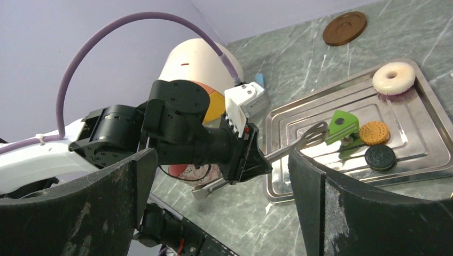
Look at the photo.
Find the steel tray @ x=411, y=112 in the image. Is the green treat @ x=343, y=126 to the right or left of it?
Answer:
left
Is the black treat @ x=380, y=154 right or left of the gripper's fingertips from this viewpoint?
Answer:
right
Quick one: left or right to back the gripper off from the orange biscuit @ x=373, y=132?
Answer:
left
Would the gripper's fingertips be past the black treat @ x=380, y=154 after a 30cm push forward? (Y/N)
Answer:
Y
